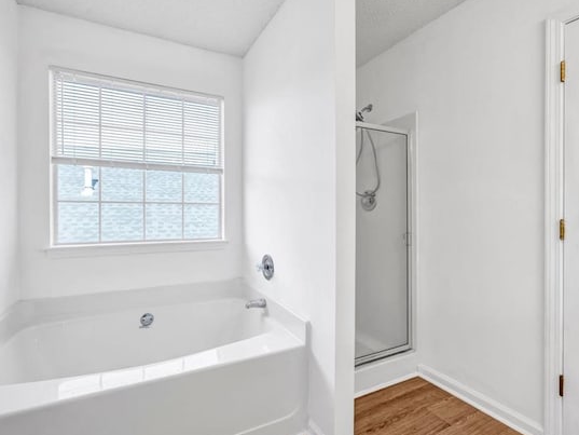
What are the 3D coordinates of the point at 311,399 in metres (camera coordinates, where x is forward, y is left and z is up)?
(1.57, -0.11, -0.95)

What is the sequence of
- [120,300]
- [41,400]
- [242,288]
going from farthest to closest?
[242,288]
[120,300]
[41,400]

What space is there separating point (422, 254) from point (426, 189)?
0.46 m

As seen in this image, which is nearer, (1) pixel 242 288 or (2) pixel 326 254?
(2) pixel 326 254

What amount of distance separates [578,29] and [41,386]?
280 cm

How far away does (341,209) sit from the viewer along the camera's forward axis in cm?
141

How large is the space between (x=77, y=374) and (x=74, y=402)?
895 mm

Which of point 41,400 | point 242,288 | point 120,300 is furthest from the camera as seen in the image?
point 242,288

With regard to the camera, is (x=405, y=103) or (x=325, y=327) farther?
(x=405, y=103)

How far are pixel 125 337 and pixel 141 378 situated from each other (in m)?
0.89

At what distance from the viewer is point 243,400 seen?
1394 millimetres

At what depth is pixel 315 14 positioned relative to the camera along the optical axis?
4.95 feet

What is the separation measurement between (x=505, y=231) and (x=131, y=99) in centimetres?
256

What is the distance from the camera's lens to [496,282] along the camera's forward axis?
1787 mm

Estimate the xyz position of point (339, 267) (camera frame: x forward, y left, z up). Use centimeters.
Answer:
(141, -22, -23)

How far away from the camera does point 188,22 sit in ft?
6.46

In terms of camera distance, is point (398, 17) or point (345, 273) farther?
point (398, 17)

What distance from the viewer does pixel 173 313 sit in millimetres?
2101

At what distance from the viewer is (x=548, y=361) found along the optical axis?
1560 millimetres

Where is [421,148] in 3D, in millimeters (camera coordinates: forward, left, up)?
(2200, -931, 496)

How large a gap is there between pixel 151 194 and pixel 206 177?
45cm

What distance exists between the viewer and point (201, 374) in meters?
1.29

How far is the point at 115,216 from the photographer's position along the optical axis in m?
2.04
